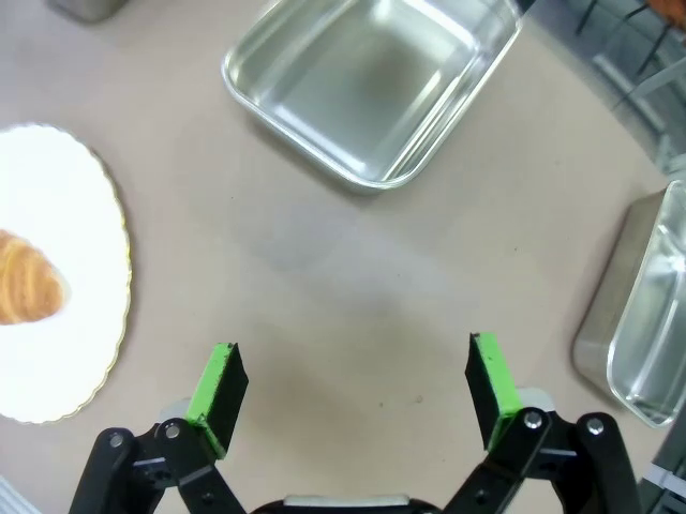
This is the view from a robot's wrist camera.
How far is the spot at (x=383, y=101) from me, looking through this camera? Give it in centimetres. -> 25.1
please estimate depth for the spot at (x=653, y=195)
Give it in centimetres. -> 23.9
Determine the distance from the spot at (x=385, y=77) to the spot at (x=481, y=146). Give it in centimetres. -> 8.4
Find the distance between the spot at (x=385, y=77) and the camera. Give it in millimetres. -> 252
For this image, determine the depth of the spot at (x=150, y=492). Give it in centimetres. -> 8.8
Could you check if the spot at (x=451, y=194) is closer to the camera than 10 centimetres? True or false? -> False
